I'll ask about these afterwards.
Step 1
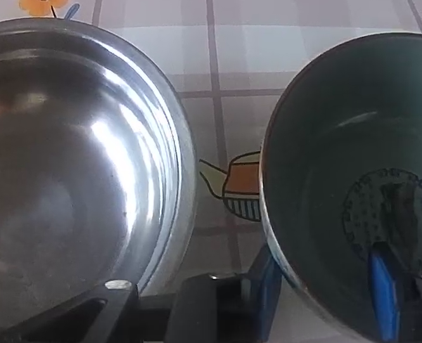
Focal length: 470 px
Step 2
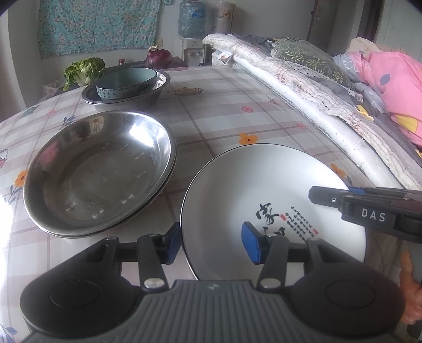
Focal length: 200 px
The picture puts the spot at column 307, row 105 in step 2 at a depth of 380 millimeters.
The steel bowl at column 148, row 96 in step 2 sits 284 millimeters from the camera.
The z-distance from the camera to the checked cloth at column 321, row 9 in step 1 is 298 millimeters.
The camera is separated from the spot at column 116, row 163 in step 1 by 225 millimeters.
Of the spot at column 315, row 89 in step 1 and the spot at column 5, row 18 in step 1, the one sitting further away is the spot at column 5, row 18 in step 1.
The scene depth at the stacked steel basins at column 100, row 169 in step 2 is 222 millimeters.
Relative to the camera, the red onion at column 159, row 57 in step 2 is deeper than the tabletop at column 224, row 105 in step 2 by 205 millimeters.
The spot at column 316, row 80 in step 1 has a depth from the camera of 147 millimeters.
